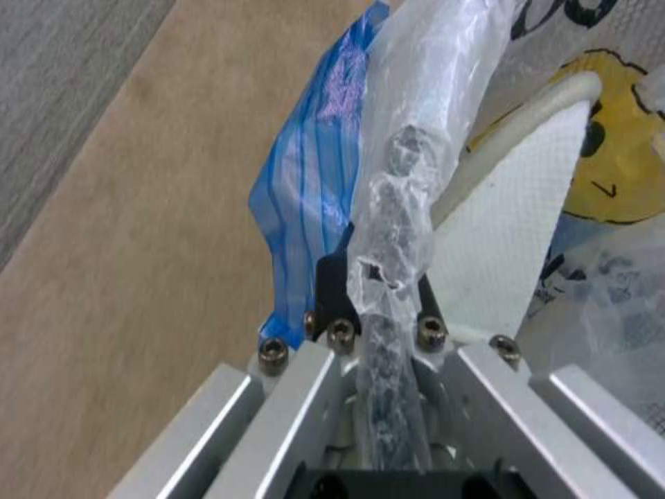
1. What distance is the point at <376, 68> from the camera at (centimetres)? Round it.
Approx. 14 cm.
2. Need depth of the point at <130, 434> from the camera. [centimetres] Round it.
Approx. 39 cm.
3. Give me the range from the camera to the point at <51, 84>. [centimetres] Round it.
Approx. 56 cm.
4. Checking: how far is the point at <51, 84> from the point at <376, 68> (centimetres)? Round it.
Approx. 66 cm.
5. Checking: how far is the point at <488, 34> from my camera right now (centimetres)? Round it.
Approx. 11 cm.
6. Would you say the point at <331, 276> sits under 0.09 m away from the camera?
No.
